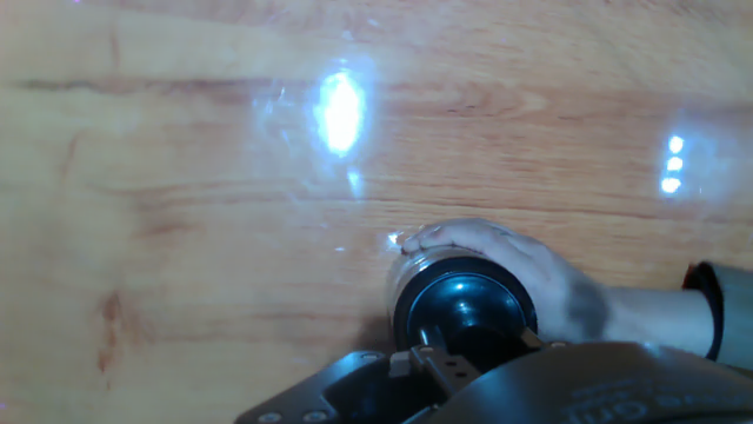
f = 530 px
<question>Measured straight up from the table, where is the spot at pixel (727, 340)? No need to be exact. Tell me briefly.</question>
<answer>It's 5 centimetres up.</answer>
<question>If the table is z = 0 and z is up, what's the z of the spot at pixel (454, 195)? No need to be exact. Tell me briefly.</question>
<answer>Its height is 0 centimetres.</answer>
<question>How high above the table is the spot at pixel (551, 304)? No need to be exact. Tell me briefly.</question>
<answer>It's 6 centimetres up.</answer>
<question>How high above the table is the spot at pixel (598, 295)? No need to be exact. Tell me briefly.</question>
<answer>It's 5 centimetres up.</answer>
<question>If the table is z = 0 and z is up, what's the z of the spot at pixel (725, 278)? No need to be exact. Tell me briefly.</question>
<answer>Its height is 4 centimetres.</answer>
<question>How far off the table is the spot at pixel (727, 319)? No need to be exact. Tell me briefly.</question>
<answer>Its height is 5 centimetres.</answer>
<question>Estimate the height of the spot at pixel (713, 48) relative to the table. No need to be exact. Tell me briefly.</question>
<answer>Its height is 0 centimetres.</answer>
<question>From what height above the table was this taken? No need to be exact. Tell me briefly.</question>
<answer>The camera is at 35 centimetres.</answer>
